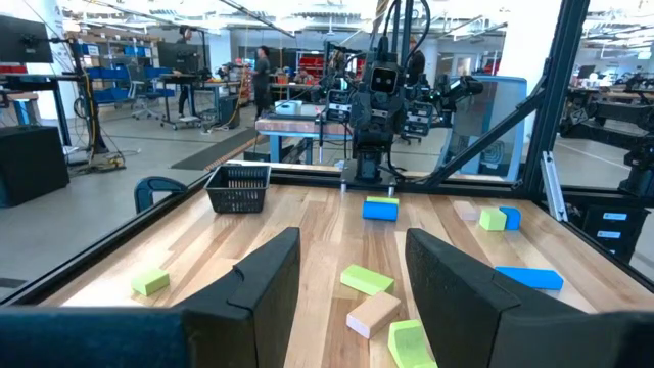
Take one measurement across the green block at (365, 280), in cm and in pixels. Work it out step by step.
Real size ≈ 6.5 cm
Endpoints: (343, 272), (391, 290)
Size in the image = √((391 − 343)² + (290 − 272)²) = 51 px
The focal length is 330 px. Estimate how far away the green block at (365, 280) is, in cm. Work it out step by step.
Depth = focal length × real size / size in the image = 330 × 6.5 / 51 = 42.1 cm
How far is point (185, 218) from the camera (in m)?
0.588
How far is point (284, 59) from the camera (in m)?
4.182
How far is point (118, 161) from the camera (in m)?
3.500
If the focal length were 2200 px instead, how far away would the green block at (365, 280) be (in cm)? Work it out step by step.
Depth = focal length × real size / size in the image = 2200 × 6.5 / 51 = 280.4 cm
